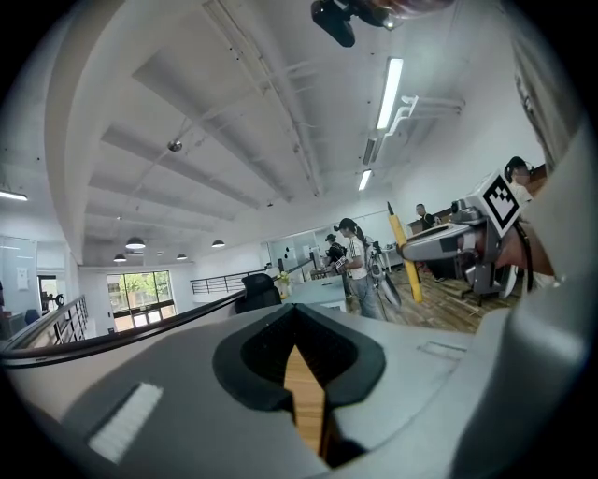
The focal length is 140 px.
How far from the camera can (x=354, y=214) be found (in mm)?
5037

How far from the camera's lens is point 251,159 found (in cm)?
301.3

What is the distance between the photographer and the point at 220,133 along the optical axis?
2077mm

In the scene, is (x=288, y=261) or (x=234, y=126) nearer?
(x=234, y=126)

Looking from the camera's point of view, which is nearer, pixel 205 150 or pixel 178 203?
pixel 205 150

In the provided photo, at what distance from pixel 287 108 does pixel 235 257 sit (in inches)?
210.26

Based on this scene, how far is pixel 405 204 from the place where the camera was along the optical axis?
13.355ft

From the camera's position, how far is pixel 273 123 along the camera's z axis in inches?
87.01

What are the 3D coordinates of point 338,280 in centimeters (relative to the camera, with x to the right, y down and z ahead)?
(61.7, 62.5, 200.7)

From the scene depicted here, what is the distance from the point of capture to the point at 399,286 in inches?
112.12

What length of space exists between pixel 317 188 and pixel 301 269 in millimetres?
2980

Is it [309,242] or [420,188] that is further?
[309,242]

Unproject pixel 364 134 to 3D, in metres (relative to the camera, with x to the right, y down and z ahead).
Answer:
(1.505, -2.315, 2.551)

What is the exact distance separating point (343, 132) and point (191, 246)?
7.065 m

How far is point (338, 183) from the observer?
494.2 cm

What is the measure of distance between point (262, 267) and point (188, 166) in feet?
13.611

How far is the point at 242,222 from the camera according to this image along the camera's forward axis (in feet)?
18.817
